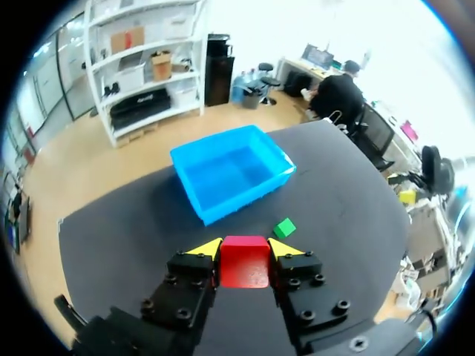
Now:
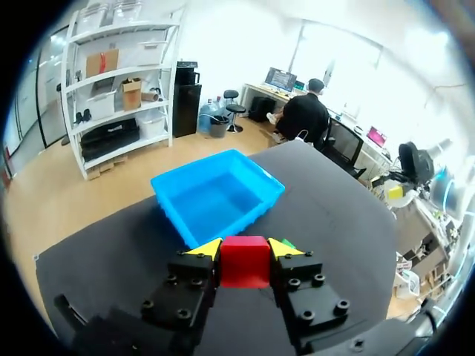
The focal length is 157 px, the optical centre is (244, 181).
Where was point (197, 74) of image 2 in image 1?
[229, 46]
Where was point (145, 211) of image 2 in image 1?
[164, 178]
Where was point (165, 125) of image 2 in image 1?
[196, 95]
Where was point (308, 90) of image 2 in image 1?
[344, 71]
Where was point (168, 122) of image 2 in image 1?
[200, 92]
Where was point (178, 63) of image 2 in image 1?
[209, 36]
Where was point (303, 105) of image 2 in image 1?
[337, 86]
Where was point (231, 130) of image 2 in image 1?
[265, 102]
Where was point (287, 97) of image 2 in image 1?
[323, 75]
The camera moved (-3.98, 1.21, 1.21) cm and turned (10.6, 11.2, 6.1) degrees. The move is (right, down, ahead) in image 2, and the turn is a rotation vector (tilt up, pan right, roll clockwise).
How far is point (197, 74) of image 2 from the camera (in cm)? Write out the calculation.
Same point in image 1: (229, 46)
Lens distortion: too large to triangulate
Depth by eye ~ 155.2 cm
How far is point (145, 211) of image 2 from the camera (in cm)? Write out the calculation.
Same point in image 1: (164, 178)
Lens distortion: too large to triangulate
Depth by eye ~ 28.2 cm
